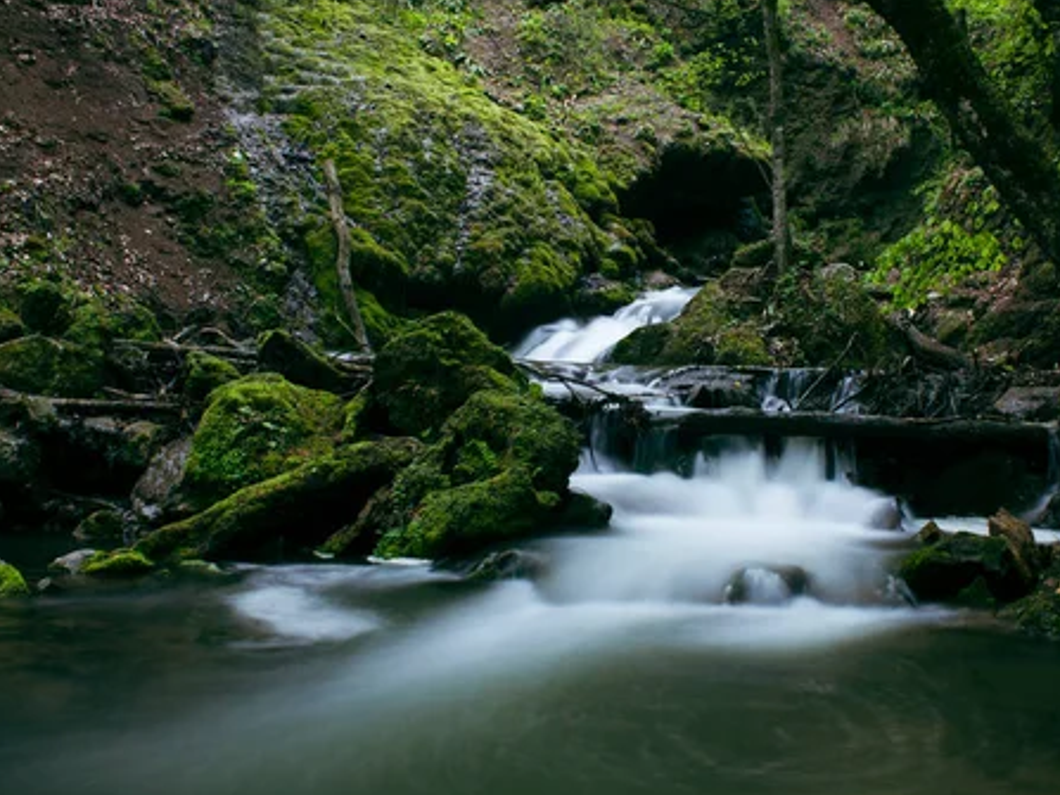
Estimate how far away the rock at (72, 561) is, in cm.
671.1
